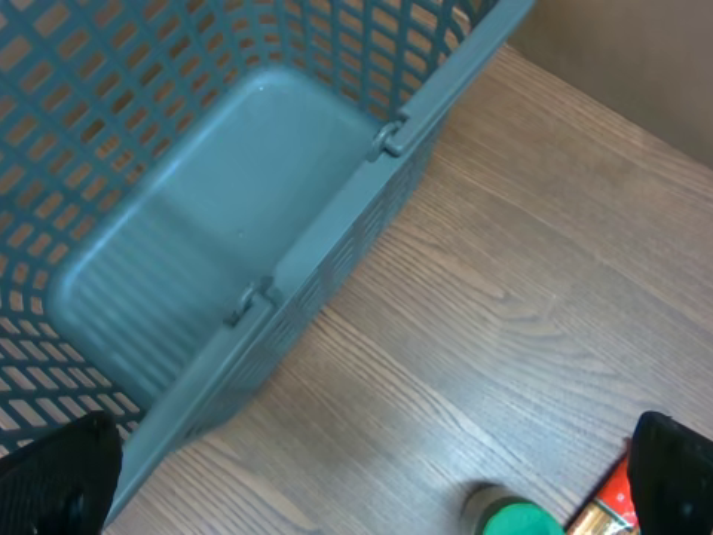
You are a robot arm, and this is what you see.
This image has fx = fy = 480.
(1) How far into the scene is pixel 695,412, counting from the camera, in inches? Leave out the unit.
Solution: 17.5
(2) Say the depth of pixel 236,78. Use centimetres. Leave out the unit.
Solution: 53.4
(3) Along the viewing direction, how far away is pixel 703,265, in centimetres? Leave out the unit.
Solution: 48.3
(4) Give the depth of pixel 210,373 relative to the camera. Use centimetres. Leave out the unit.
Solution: 20.9
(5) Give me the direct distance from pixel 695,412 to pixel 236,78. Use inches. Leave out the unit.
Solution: 22.7
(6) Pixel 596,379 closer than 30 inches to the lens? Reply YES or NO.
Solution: YES
